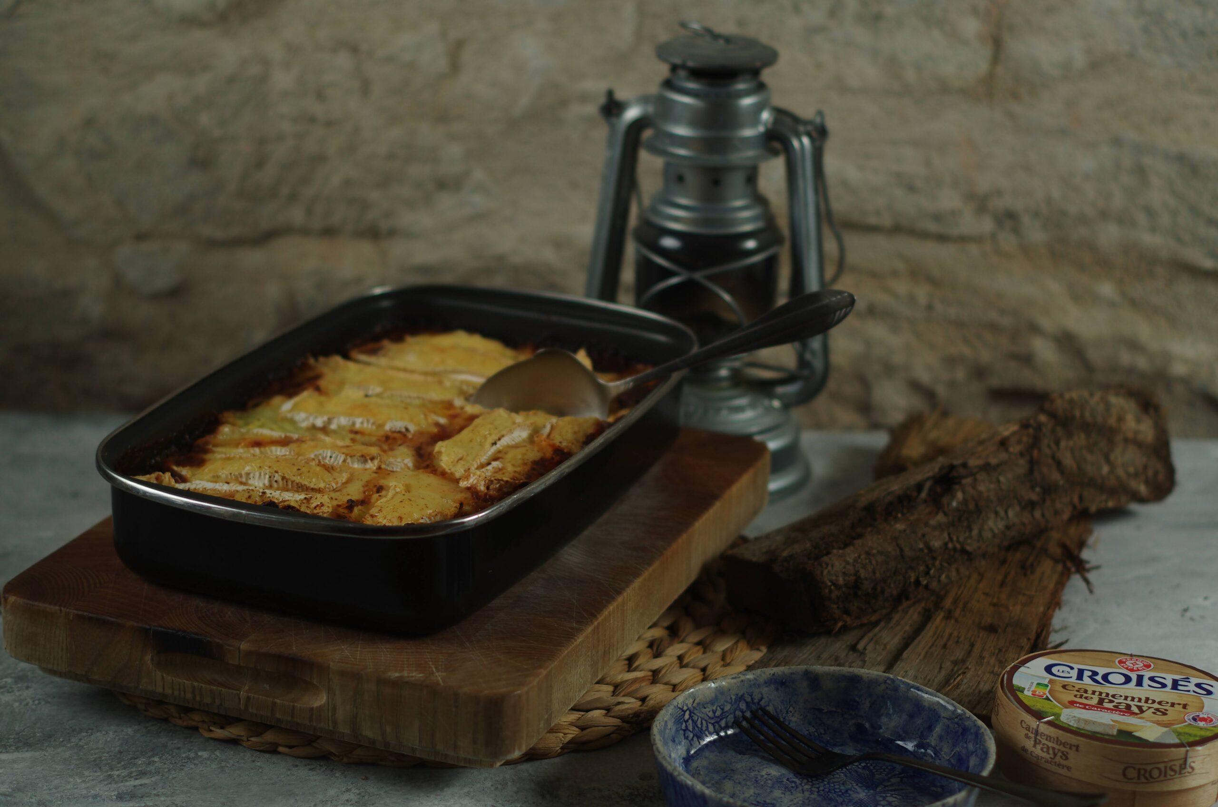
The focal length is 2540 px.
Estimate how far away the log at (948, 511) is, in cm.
147.2
